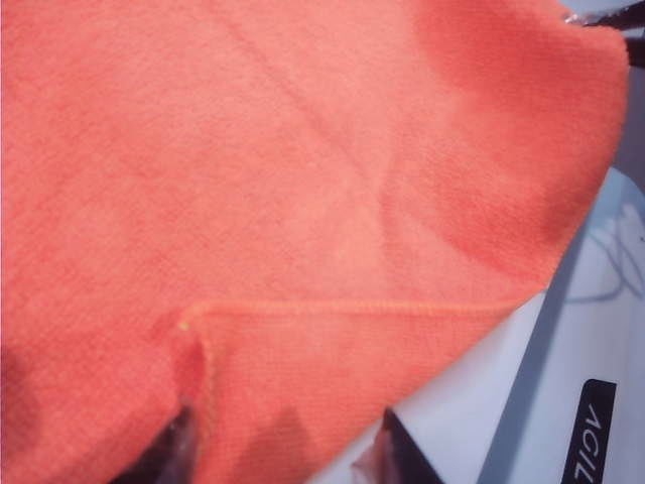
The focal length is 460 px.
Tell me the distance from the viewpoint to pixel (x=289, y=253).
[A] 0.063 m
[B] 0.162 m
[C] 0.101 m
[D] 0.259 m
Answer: B
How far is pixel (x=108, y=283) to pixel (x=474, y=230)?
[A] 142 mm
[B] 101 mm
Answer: A
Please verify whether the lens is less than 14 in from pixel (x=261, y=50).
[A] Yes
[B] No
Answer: A
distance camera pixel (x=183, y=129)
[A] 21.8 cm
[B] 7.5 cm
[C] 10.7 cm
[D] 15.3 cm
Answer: D
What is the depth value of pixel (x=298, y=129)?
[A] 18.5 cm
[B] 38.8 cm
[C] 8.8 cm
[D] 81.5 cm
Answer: A
